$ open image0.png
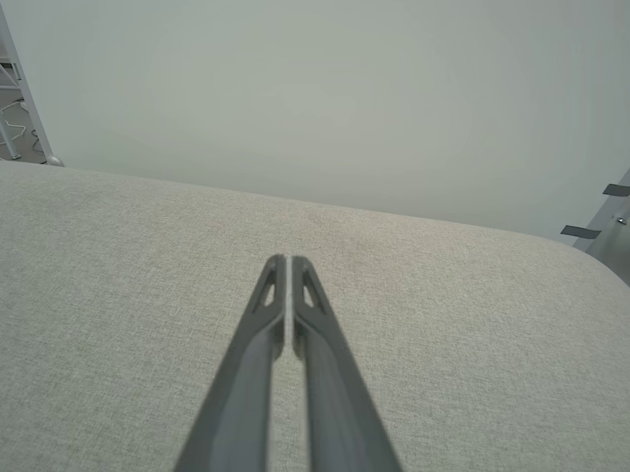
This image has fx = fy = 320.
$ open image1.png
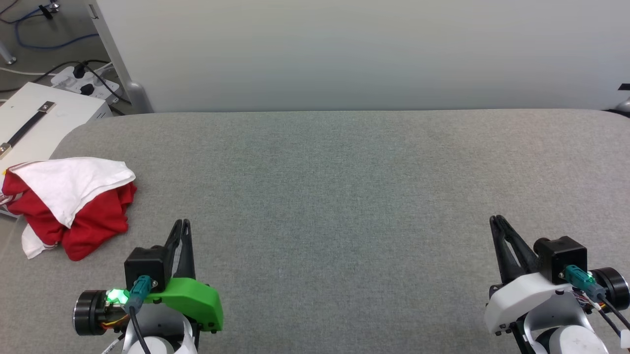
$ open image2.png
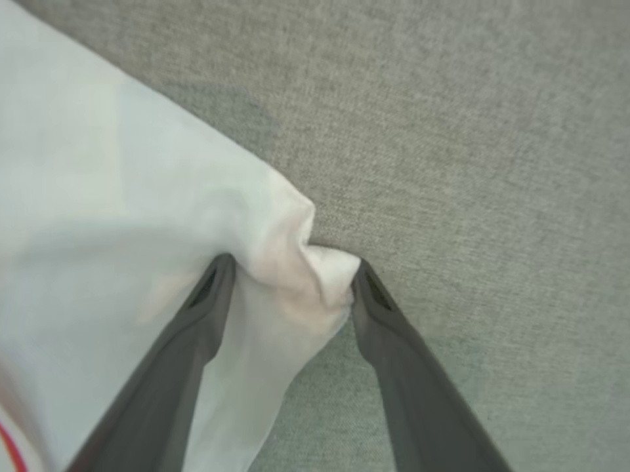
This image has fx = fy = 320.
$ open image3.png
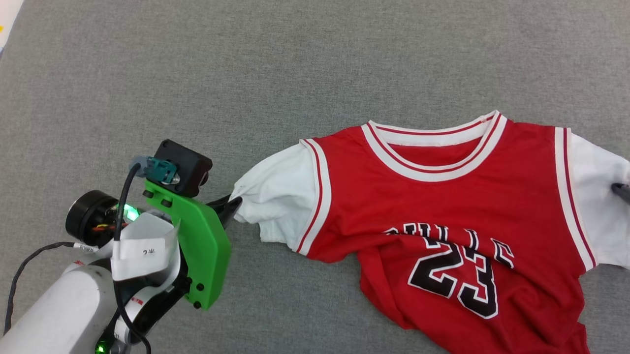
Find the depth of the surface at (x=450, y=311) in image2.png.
11.5 cm
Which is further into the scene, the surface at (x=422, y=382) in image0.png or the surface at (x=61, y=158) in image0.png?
The surface at (x=61, y=158) in image0.png
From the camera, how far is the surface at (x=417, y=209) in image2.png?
10.0 cm
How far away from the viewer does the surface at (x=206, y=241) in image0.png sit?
34.1 cm
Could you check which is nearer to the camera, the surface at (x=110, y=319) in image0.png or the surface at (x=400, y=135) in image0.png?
The surface at (x=110, y=319) in image0.png
